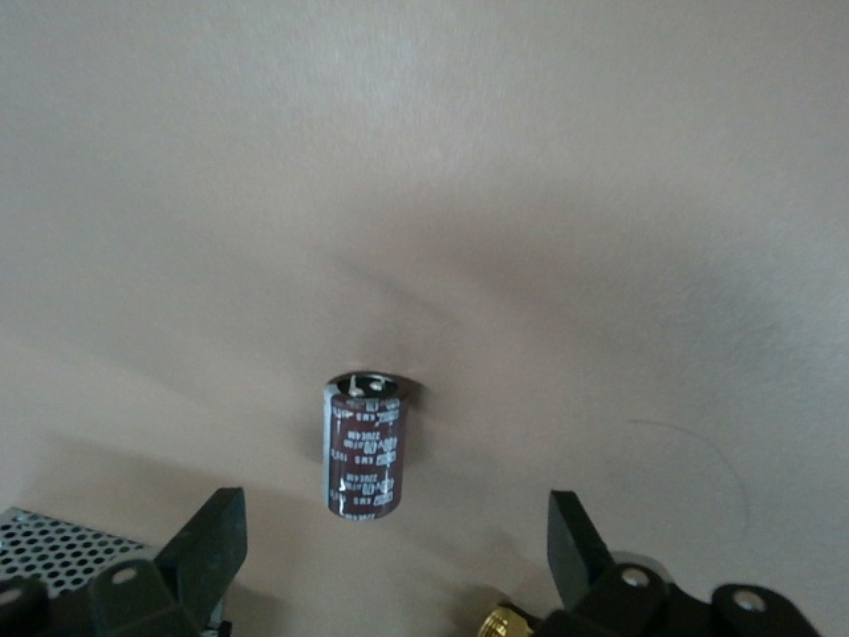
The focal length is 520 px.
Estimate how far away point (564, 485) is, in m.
0.199
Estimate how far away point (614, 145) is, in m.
0.165
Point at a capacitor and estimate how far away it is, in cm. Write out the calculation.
Pixel: (366, 405)
Endpoints: (366, 372), (366, 519)
Apparent size = 519 − 372 = 147 px
True size ≈ 5.2 cm
Depth = focal length × true size / apparent size = 520 × 5.2 / 147 = 18.4 cm
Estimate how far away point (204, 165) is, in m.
0.183
